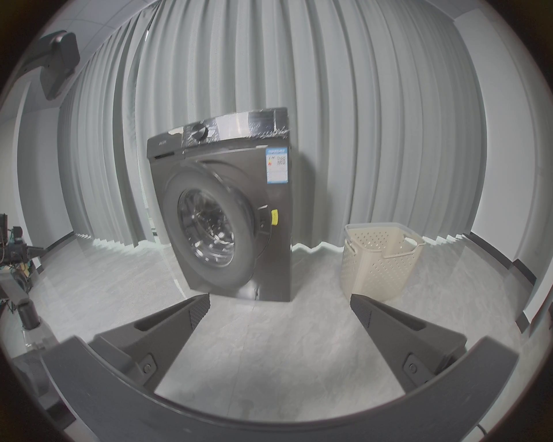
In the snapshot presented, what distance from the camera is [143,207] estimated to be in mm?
1092

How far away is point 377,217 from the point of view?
3.405ft

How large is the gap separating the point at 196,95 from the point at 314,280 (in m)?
1.464

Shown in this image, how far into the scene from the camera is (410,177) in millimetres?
872

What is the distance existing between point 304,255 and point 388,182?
845mm

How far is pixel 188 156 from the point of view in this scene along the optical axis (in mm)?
469

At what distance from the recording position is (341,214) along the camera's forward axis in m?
1.056

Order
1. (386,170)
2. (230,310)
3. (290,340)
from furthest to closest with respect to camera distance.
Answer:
(386,170) > (230,310) > (290,340)

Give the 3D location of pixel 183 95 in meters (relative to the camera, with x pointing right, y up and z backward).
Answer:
(-0.704, 0.942, -0.795)

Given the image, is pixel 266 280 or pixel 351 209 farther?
pixel 351 209

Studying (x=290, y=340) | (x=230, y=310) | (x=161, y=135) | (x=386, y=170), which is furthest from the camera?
(x=386, y=170)

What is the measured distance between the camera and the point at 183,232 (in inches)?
23.37

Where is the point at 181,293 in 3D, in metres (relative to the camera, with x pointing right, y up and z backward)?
(-0.587, -0.446, -0.763)

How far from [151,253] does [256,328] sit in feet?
4.140

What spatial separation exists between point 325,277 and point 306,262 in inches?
7.60

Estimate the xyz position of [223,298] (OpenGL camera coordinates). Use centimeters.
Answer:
(-29.8, -43.7, -74.9)

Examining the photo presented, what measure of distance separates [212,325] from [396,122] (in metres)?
1.640

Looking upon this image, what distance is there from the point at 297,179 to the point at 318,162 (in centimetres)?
18.3

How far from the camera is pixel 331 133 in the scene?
0.867m

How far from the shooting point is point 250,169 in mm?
473

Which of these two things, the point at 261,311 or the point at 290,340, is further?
the point at 261,311

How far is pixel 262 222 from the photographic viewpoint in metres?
0.550
